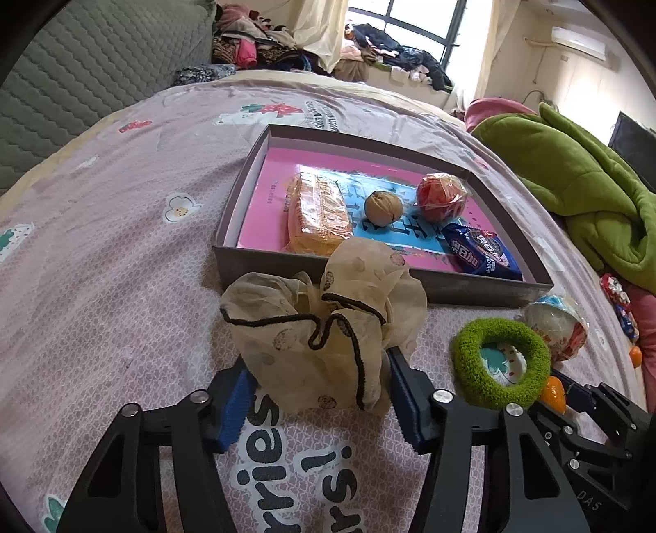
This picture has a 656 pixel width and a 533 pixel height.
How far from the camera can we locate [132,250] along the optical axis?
140mm

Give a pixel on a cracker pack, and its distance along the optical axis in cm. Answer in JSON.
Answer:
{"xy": [320, 209], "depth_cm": 16.7}

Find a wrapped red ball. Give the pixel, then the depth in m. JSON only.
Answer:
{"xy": [441, 197], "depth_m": 0.201}

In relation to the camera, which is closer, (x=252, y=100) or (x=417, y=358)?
(x=417, y=358)

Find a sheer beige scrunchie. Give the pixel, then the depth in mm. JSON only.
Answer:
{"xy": [320, 328], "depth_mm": 96}

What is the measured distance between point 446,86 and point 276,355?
10.393 ft

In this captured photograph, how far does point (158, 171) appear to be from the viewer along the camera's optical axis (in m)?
0.209

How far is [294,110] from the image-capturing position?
1.327 ft

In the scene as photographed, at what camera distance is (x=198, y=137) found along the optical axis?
0.272 meters

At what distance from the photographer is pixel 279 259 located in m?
0.133

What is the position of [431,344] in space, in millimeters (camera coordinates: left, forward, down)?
(-66, 143, 39)

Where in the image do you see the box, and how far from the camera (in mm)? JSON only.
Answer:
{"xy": [471, 287], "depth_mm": 159}

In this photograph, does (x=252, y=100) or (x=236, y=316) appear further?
(x=252, y=100)

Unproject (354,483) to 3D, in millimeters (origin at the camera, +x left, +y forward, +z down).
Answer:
(-14, 87, 91)

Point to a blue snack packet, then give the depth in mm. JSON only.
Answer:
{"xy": [484, 250], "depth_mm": 184}

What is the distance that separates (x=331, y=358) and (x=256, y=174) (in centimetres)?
19.6

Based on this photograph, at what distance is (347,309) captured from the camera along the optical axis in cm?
9.4

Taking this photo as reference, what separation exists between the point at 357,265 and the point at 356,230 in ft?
0.337

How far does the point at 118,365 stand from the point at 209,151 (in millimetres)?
251

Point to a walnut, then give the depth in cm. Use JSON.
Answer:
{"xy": [383, 207], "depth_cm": 19.4}

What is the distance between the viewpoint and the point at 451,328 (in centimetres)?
15.4

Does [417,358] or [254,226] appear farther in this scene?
[254,226]

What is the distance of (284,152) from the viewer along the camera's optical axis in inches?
10.77
